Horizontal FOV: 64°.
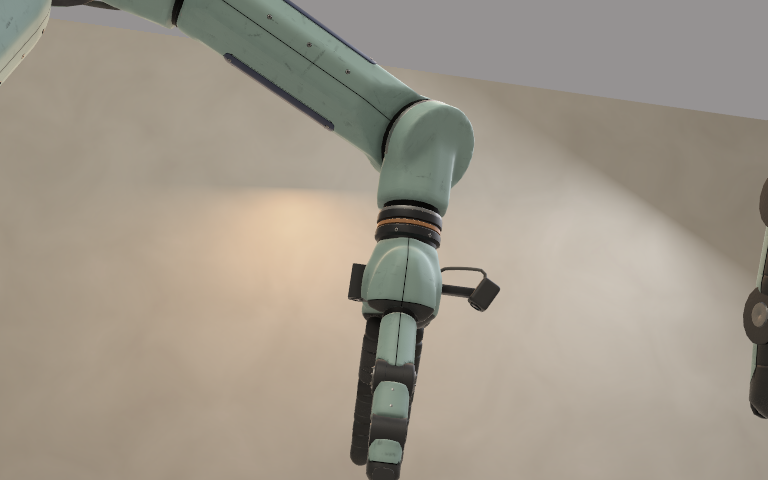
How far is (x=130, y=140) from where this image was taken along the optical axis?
106.01 inches

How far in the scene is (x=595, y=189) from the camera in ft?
8.896

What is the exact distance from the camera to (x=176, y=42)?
9.315ft

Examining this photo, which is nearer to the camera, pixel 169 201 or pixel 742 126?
pixel 169 201

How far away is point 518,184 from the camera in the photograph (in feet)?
8.872

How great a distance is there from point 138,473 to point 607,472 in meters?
1.776

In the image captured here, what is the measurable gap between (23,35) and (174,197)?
2298 millimetres

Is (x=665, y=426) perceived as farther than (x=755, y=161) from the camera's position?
No

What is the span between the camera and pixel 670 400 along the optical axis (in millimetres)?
2465

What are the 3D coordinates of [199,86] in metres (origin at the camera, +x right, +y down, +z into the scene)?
(-0.828, -0.689, 2.780)

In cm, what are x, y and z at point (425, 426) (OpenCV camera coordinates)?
(16.1, 72.3, 240.1)

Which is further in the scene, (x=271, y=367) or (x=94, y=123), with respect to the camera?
(x=94, y=123)

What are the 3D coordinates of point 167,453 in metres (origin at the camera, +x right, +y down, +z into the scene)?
(-0.817, 0.805, 2.337)

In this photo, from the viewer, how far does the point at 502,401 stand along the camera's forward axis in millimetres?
2439

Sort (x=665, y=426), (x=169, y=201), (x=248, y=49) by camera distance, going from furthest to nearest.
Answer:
(x=169, y=201)
(x=665, y=426)
(x=248, y=49)

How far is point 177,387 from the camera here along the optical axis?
7.895 ft

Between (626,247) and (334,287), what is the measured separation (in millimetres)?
1252

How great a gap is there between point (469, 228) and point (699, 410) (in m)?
1.161

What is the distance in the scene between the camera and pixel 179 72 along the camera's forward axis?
2.796 metres

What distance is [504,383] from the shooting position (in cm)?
245.9

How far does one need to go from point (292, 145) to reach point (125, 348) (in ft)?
3.542

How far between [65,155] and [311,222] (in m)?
1.101

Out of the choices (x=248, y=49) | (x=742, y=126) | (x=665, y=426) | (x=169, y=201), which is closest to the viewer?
(x=248, y=49)
